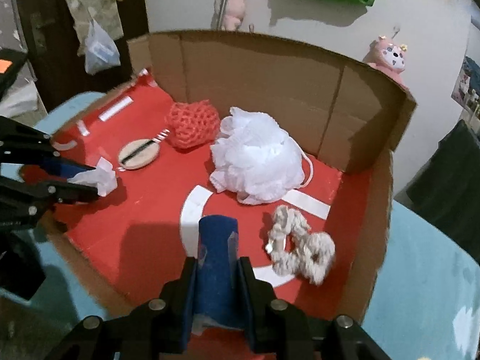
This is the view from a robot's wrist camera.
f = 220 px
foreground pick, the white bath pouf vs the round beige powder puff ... the white bath pouf
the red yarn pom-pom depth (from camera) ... 22.7 centimeters
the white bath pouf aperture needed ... 8.6 centimeters
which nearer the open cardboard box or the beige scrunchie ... the beige scrunchie
